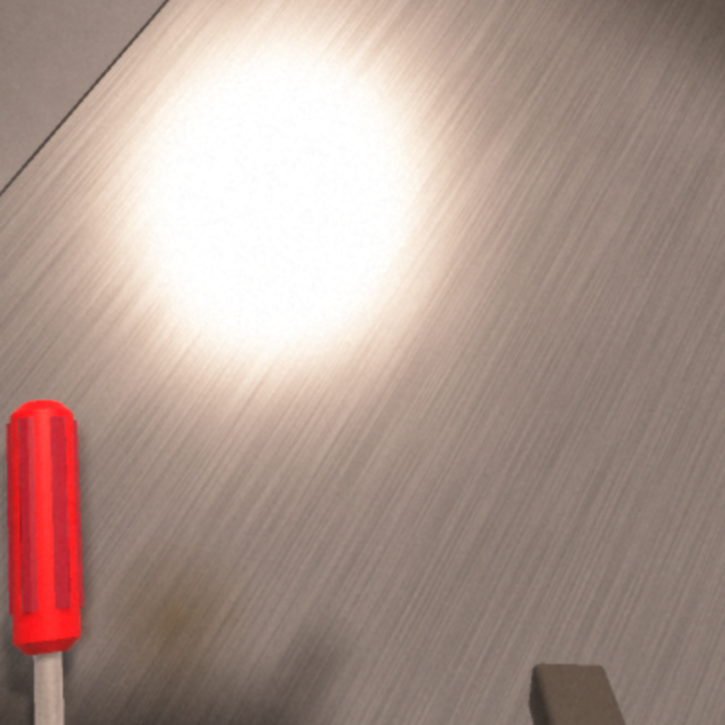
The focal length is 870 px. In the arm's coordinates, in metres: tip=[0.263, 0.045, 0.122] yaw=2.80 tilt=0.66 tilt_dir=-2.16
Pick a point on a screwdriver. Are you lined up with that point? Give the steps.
Screwdriver: at (45, 582)
Spot straight below the gripper: (178, 648)
Offset right in the image ≈ -0.032 m
Offset up in the image ≈ 0.016 m
Image right, in the arm's axes = (cos(yaw), sin(yaw)) = (cos(2.80), sin(2.80)) = (-0.942, 0.335)
Image up, in the arm's axes = (-sin(yaw), cos(yaw)) = (-0.335, -0.942)
Move = offset right · image right + offset up · image up = -0.032 · (-0.942, 0.335) + 0.016 · (-0.335, -0.942) = (0.025, -0.026) m
Target = tip + move = (0.263, 0.045) + (0.025, -0.026) = (0.288, 0.019) m
Length of the move = √(0.025² + (-0.026)²) = 0.036 m
Lined up (within 0.02 m)? 0.036 ≥ 0.02, so no
